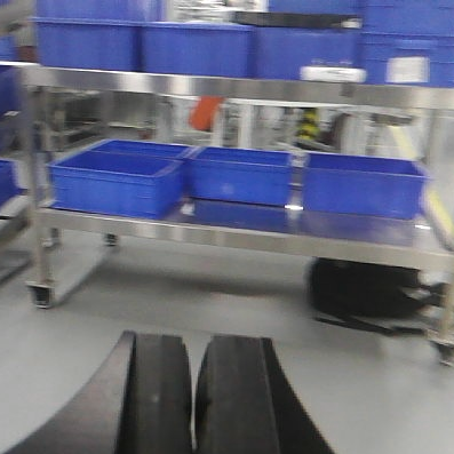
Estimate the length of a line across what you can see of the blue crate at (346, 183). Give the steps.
True span ≈ 41.3 cm
Edge pixels: (305, 180), (422, 190)
Apparent span = √((422 - 305)² + (190 - 180)²) = 117 px
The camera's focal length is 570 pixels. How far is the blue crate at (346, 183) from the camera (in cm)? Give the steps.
Depth = focal length · true span / apparent span = 570 · 41.3 / 117 = 201.2 cm
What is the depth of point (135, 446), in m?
0.084
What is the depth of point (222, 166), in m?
2.186
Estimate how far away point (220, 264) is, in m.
2.552
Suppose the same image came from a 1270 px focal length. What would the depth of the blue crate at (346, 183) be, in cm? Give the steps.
Depth = focal length · true span / apparent span = 1270 · 41.3 / 117 = 448.3 cm
